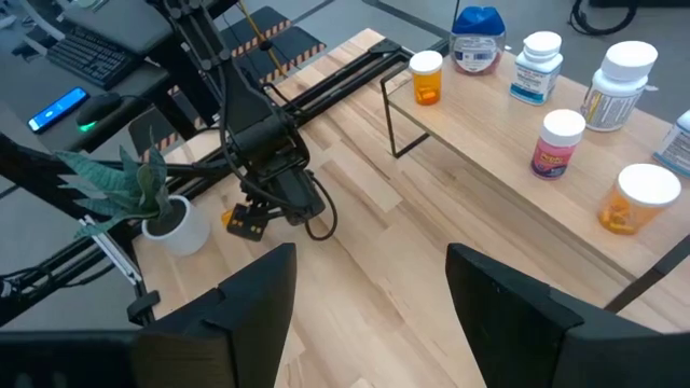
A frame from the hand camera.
Question: Need to move the gripper away from the white cap at pixel [631, 55] — which way sideways should it go?
Answer: left

Question: Hey, if someone wanted to slide the pink bottle so it lines up with the gripper, would they push it right or left in the photo?
Answer: left

Question: As seen in the frame, should the pink bottle be carried up or down to reach the white cap at pixel [631, 55]?
Answer: up

Question: Hey, if I nudge the gripper 20 cm forward, are the fingertips going to end up short of the pink bottle?
Answer: yes

